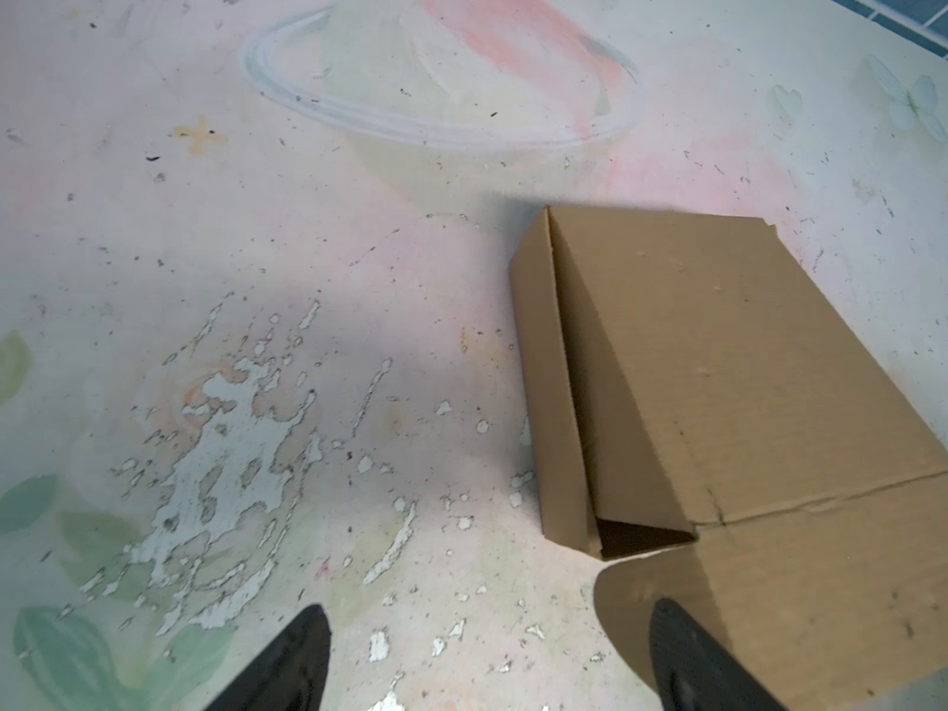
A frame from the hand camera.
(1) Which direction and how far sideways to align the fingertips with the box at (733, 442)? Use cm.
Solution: Right 9.3 cm
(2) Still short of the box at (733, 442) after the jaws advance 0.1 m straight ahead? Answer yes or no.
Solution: No
